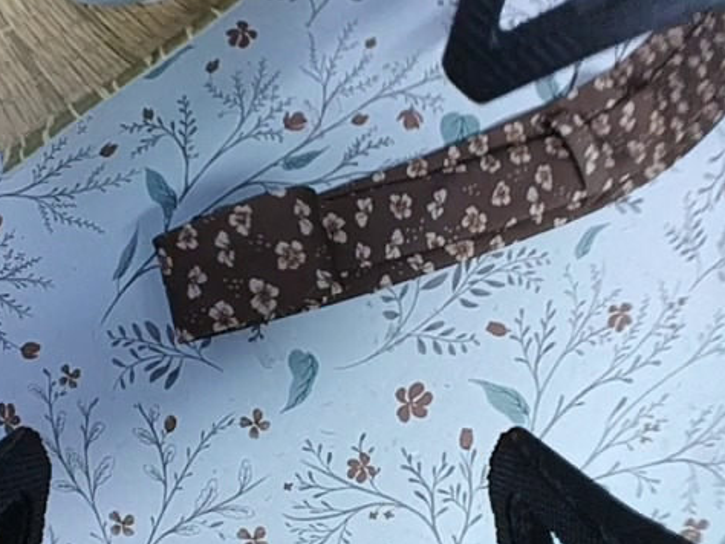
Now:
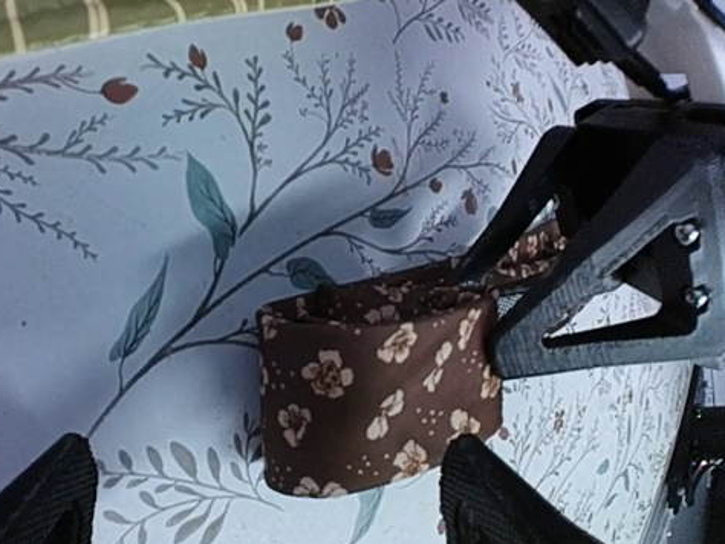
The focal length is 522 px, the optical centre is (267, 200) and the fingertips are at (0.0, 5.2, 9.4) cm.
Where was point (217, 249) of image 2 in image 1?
[166, 213]
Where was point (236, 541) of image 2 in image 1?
[188, 387]
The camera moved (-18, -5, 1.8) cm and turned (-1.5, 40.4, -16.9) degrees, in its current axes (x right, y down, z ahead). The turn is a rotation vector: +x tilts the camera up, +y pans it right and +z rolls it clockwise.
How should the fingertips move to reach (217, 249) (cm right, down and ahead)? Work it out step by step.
Match in image 1: (166, 213)
Lens distortion: small
With the camera's turn undone = (166, 213) rotated by (1.5, -40.4, 16.9) degrees = (-373, 78)
Disparity in x = -373 − 217 = -590 px
Pixels from centre = -373 − 267 = -640 px
Depth = (focal length × move right − pixels from centre × move ahead) ÷ disparity = (522 × (-18) − (-640) × 1.8) ÷ (-590) = (-9396 − (-1152)) ÷ (-590) = -8244 ÷ (-590) = 14.0 cm
Right of the camera = (x − centre x) × depth ÷ focal length = (217 − 267) × 14.0 ÷ 522 = -1.3 cm
Down from the camera = (y − centre y) × depth ÷ focal length = (249 − 200) × 14.0 ÷ 522 = 1.3 cm
Offset = (right, down, depth) − fingertips = (-1.3, 1.3, 14.0) − (0.0, 5.2, 9.4) = (-1.3, -3.9, 4.6) cm
Would closing now pinch that exact spot? no
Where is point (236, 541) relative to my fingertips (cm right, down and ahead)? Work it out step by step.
Match in image 1: (188, 387)
Lens distortion: noticeable, but triangulation still works here
With the camera's turn undone = (188, 387) rotated by (1.5, -40.4, 16.9) degrees = (-422, 348)
Disparity in x = -422 − 236 = -658 px
Pixels from centre = -422 − 267 = -689 px
Depth = (focal length × move right − pixels from centre × move ahead) ÷ disparity = (522 × (-18) − (-689) × 1.8) ÷ (-658) = (-9396 − (-1240.2)) ÷ (-658) = -8155.8 ÷ (-658) = 12.4 cm
Right of the camera ≈ -0.9 cm
Down from the camera ≈ 9.5 cm
Offset = (right, down, depth) − fingertips = (-0.9, 9.5, 12.4) − (0.0, 5.2, 9.4) = (-0.9, 4.3, 3.0) cm
Would closing now pinch that exact spot? no
